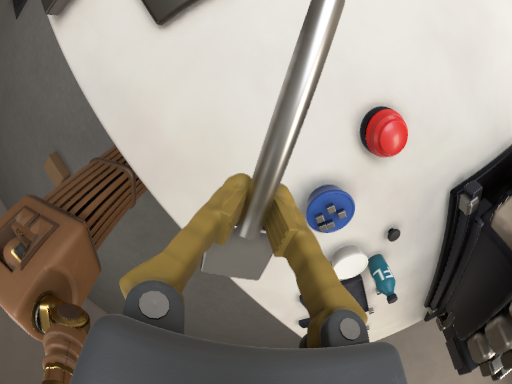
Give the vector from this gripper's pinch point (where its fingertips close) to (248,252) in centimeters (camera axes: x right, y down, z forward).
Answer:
(-0.5, 4.1, 1.0)

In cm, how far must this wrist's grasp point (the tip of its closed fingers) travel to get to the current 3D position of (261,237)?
2.8

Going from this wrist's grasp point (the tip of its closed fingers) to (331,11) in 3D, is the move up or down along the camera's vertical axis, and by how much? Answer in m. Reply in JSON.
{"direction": "up", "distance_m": 0.081}

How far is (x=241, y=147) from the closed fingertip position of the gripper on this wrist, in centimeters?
29.3

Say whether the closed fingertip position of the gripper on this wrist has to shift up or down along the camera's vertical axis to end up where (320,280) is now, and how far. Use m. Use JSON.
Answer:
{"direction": "down", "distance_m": 0.034}

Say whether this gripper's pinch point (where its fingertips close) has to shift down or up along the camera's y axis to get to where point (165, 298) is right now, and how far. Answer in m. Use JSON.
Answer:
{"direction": "down", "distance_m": 0.027}

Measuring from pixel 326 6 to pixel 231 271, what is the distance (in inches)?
7.13

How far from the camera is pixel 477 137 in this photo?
0.35m

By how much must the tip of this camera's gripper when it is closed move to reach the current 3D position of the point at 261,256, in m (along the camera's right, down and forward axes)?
(0.004, 0.045, 0.014)

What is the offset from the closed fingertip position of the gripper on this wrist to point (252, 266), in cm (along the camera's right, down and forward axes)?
(-0.3, 5.5, 2.0)

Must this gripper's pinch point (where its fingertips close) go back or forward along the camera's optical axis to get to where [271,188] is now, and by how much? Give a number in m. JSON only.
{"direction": "back", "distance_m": 0.029}

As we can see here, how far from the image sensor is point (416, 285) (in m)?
0.72

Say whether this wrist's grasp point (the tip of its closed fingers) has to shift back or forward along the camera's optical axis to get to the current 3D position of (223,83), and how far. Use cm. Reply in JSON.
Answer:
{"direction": "forward", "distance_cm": 21.0}

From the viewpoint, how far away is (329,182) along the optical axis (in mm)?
449

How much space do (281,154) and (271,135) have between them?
0.033ft

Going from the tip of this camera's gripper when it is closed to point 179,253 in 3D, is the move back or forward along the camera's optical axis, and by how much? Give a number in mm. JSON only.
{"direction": "back", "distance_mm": 66}

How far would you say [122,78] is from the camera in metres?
0.33

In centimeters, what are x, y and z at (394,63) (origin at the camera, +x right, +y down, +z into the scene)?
(28.6, -26.5, 30.1)

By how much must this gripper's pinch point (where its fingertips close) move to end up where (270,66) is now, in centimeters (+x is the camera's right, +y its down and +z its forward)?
(2.6, -23.2, 19.2)
